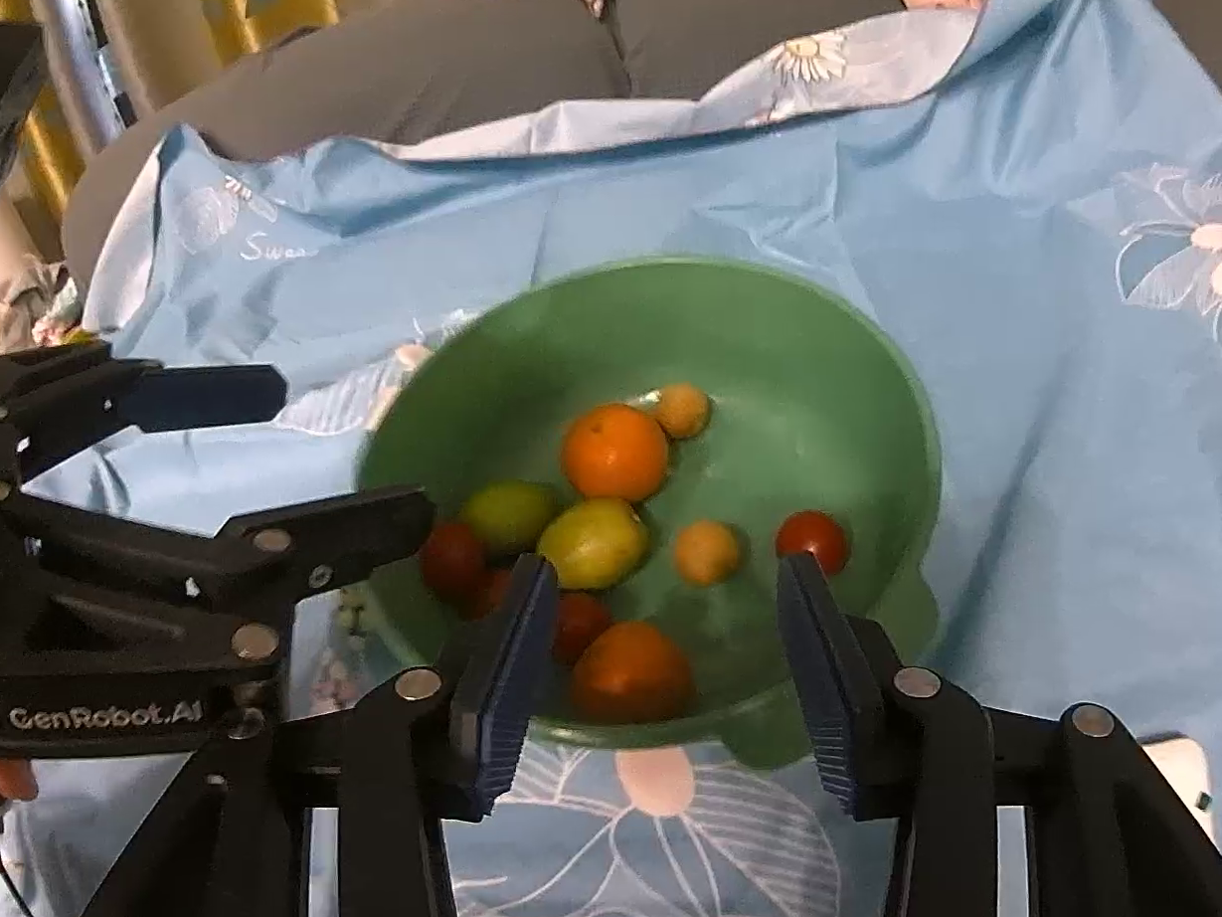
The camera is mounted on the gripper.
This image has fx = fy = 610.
Query: which way does the smaller orange located at [616, 449] need to move to get to the green bowl located at [821, 413]? left or right?
Result: right
Query: Would the small yellow fruit located at [705, 547] be narrow enough for fingers opened to 1 cm?
Result: no
Query: The location of the green bowl located at [821, 413]: how do I move the small yellow fruit located at [705, 547] there, using the camera's left/right, up/down and forward/back?
Result: right 5 cm / up 5 cm / forward 3 cm
